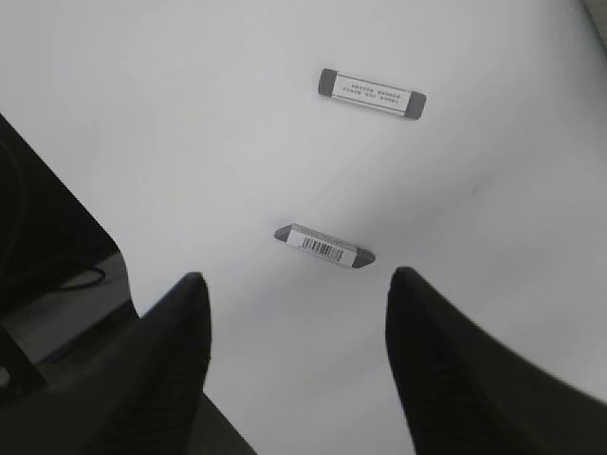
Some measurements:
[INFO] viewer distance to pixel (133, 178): 11.8 in
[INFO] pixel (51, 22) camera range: 11.0 in
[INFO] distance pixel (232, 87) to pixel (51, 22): 4.5 in
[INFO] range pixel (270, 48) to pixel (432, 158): 4.7 in
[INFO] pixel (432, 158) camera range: 11.3 in
